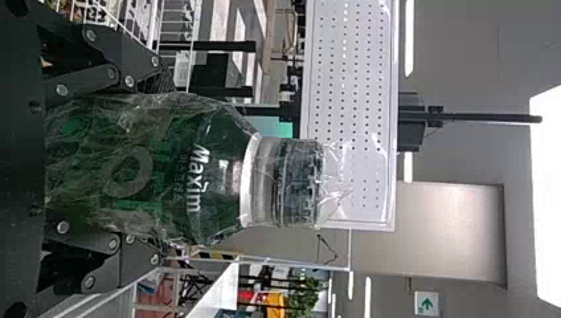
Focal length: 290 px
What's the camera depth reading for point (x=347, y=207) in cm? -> The camera is 52.2 cm from point (x=347, y=207).
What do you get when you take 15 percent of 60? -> Fifteen percent of 60 is 9.
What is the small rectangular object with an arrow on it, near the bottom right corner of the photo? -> Sign
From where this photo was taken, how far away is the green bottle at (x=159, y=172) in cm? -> Approximately 9.5 cm.
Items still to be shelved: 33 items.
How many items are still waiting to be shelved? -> There are 33 items still to be shelved.
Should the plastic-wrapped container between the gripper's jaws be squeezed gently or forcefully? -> Gently
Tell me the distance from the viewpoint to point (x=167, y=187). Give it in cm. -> Looks like 9.3 cm.
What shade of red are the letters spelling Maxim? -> They're white, not red.
